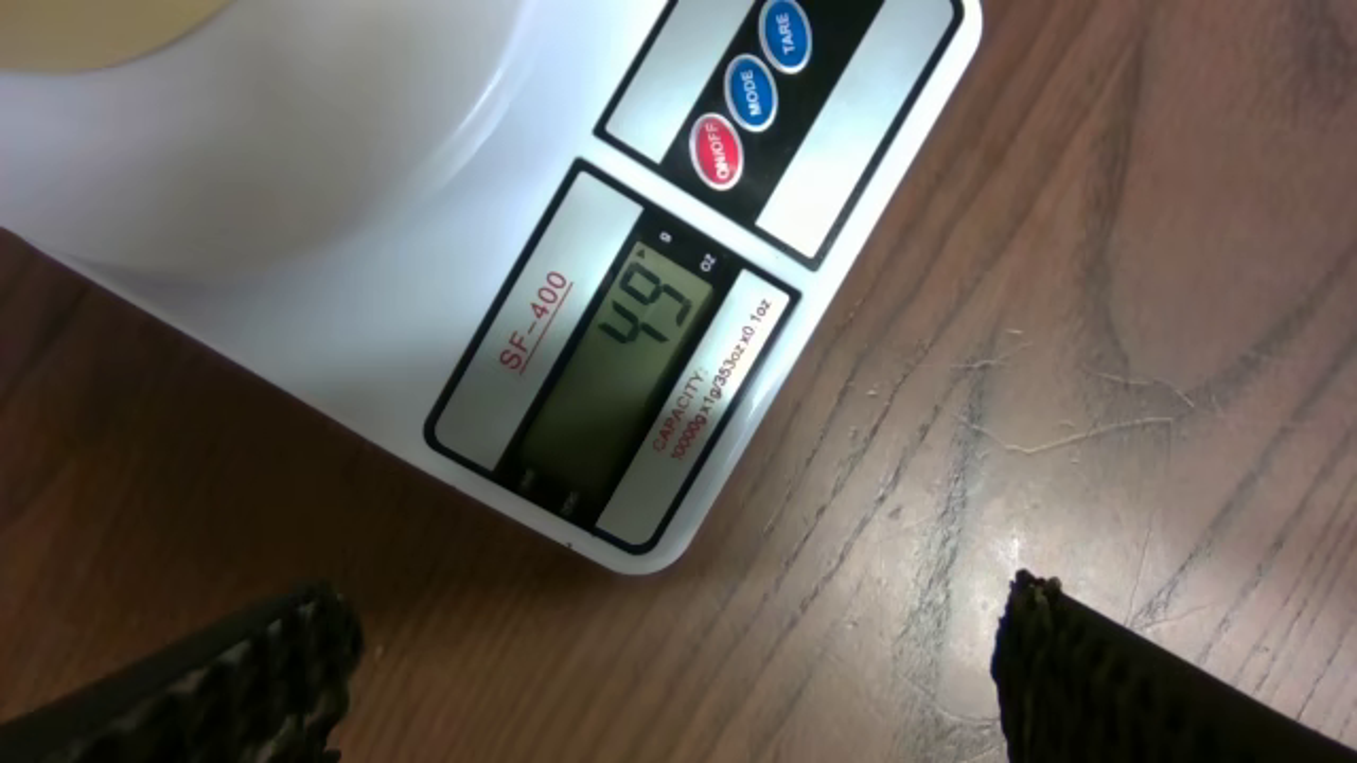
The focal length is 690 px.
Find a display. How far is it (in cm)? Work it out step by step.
Pixel: (615, 380)
Edges: (557, 482), (680, 267)
Span in pixels = √((680 − 557)² + (482 − 267)²) = 248 px
True span ≈ 5.3 cm
Depth = focal length × true span ÷ span in pixels = 690 × 5.3 ÷ 248 = 14.7 cm
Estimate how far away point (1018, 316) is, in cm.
16.7
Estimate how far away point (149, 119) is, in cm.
12.7
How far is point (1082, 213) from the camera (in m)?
0.166
